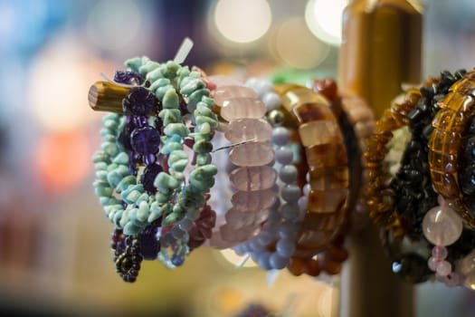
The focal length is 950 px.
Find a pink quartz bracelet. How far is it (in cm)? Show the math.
Location: (246, 161)
Endpoints: (241, 85), (246, 239)
Apparent span = sqrt((246 - 241)^2 + (239 - 85)^2) = 154 px
Physical span ≈ 5.6 cm
Distance = focal length * physical span / apparent span = 950 * 5.6 / 154 = 34.5 cm
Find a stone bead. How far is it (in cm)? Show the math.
Location: (253, 177)
Endpoints: (229, 179), (276, 177)
Apparent span = sqrt((276 - 229)^2 + (179 - 177)^2) = 47 px
Physical span ≈ 1.7 cm
Distance = focal length * physical span / apparent span = 950 * 1.7 / 47 = 34.4 cm
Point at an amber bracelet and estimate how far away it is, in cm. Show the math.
Location: (320, 179)
Endpoints: (311, 91), (326, 270)
Apparent span = sqrt((326 - 311)^2 + (270 - 91)^2) = 180 px
Physical span ≈ 6.9 cm
Distance = focal length * physical span / apparent span = 950 * 6.9 / 180 = 36.4 cm
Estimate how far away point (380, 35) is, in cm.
42.6
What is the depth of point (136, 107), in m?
0.33
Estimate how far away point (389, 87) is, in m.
0.43
